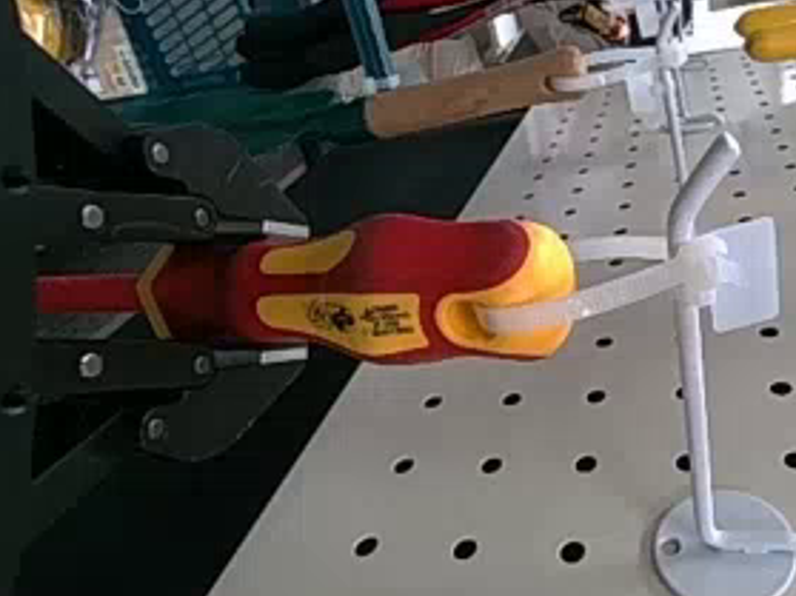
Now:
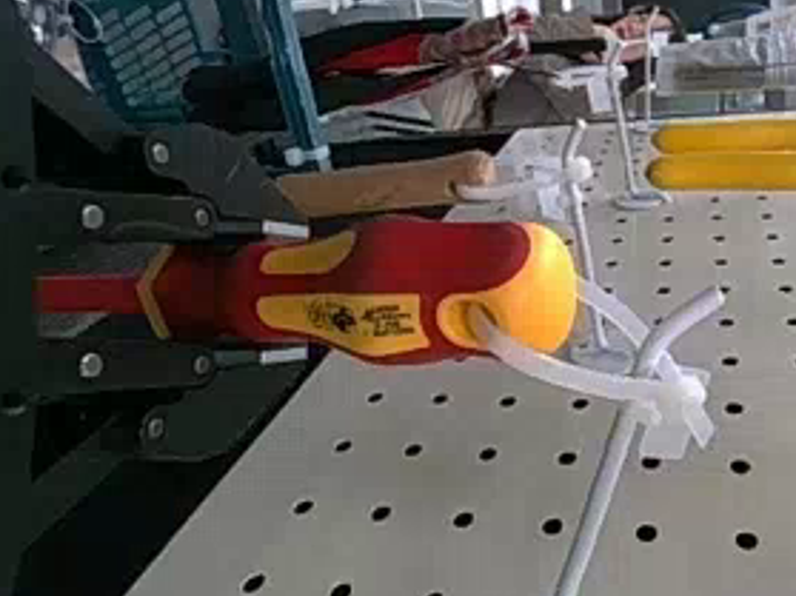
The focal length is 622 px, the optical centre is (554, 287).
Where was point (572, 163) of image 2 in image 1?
[666, 48]
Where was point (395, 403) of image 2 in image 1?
hidden
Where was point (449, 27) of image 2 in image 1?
out of view
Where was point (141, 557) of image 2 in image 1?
[285, 455]
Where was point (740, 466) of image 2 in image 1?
out of view
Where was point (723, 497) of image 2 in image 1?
out of view
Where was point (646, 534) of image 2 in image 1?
[778, 390]
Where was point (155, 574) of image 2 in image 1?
[304, 466]
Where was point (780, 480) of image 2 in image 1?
out of view
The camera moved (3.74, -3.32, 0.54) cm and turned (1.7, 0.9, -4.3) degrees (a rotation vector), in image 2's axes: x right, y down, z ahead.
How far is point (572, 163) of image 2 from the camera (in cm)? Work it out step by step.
In image 1: (666, 48)
Lens distortion: small
With the camera's turn undone = (666, 48) rotated by (-1.7, -0.9, 4.3) degrees = (671, 78)
Shift in x = 671 - 572 = 99 px
Pixels from centre = 671 - 554 = 117 px
Depth = (focal length * move right - pixels from centre * move ahead) / shift = (622 * 3.74 - 117 * 0.54) / 99 = (2326.28 - 63.18) / 99 = 2263.1 / 99 = 22.9 cm
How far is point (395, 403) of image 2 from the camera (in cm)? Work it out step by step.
In image 1: hidden, so can't triangulate
Depth ≈ 26.3 cm
